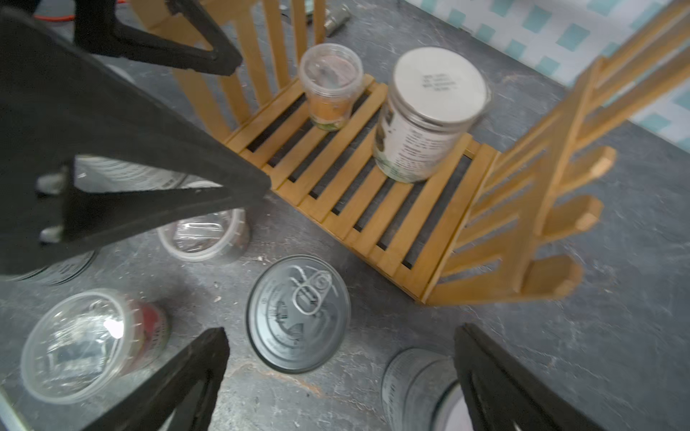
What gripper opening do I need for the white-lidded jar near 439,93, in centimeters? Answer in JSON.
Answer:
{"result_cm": 7.8}
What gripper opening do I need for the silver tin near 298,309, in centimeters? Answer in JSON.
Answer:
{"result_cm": 7.4}
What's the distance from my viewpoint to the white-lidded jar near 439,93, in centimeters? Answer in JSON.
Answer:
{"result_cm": 21.1}
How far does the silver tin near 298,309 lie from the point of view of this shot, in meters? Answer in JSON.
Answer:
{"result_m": 0.176}
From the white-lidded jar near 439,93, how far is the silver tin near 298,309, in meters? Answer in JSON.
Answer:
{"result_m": 0.203}
